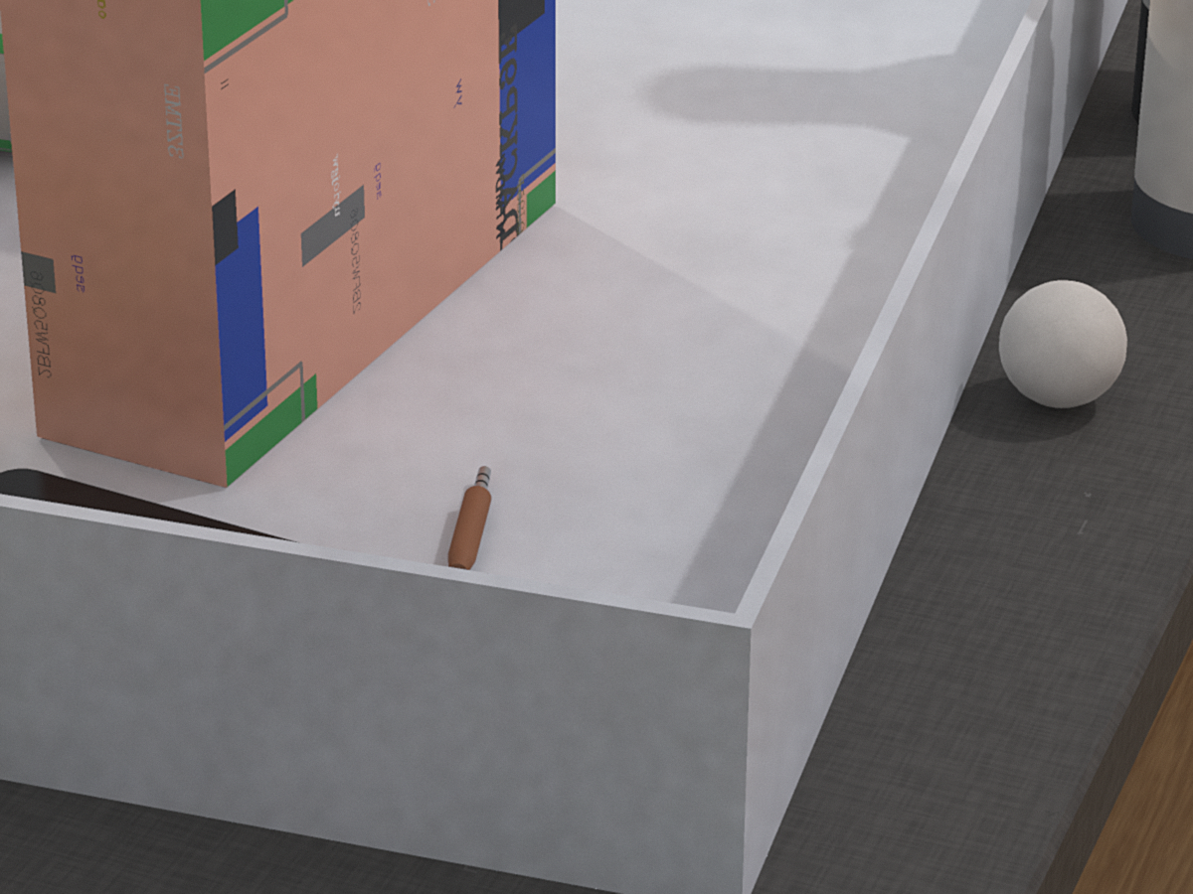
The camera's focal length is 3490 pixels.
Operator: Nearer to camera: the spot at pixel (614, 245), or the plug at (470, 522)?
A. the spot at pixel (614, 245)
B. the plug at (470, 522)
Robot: B
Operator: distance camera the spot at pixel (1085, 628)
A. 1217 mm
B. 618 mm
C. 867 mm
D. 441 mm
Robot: C
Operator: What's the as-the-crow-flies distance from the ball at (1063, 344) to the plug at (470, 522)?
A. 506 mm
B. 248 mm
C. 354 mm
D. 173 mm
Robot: D
